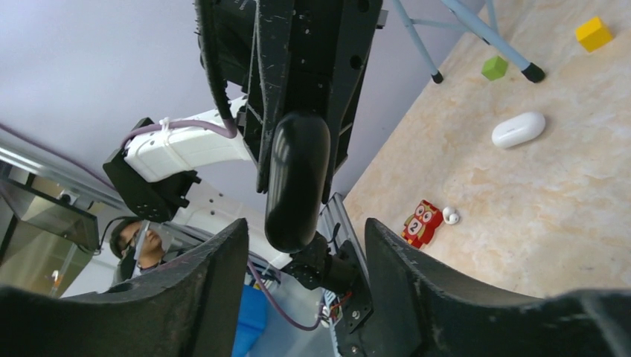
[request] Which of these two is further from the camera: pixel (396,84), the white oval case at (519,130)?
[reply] Pixel (396,84)
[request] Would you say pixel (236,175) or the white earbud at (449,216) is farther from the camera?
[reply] Pixel (236,175)
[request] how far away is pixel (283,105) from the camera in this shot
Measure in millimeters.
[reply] Around 160 millimetres
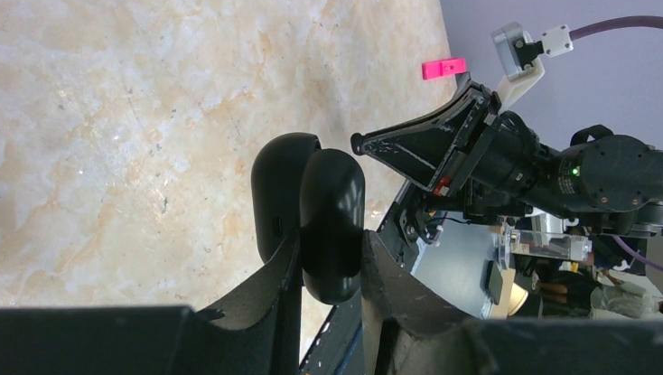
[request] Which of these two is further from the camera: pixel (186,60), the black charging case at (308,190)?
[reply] Pixel (186,60)
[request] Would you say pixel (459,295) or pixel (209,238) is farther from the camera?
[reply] Pixel (459,295)
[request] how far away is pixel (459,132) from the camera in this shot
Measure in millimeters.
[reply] Around 346 millimetres
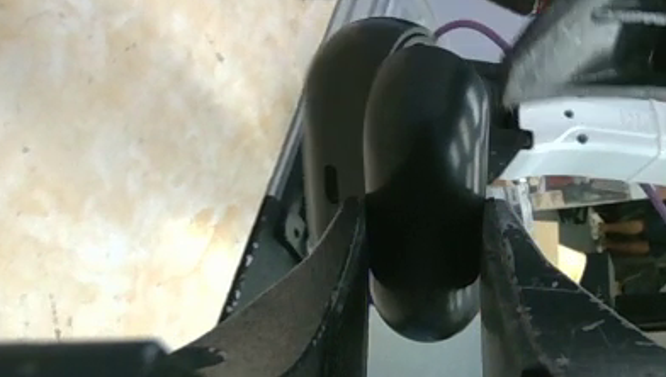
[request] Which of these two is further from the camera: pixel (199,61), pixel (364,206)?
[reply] Pixel (199,61)
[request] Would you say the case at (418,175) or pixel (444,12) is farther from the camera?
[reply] Pixel (444,12)
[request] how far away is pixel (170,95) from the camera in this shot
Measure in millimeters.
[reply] Around 424 millimetres
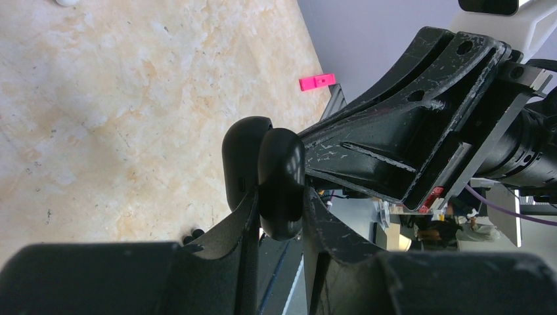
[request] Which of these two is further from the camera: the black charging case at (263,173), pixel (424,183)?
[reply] Pixel (424,183)
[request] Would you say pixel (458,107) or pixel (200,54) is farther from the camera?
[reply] Pixel (200,54)
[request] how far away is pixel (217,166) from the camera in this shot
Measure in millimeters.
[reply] Around 371 millimetres
